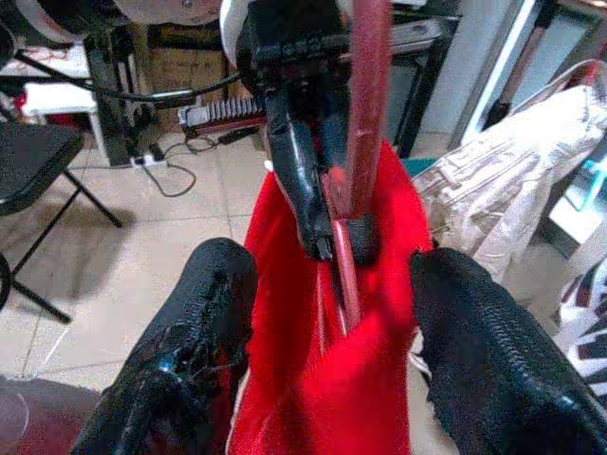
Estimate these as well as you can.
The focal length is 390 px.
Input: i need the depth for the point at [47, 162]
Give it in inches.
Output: 36.3 in
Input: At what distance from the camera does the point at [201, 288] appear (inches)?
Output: 2.9 in
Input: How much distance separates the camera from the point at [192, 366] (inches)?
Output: 2.4 in
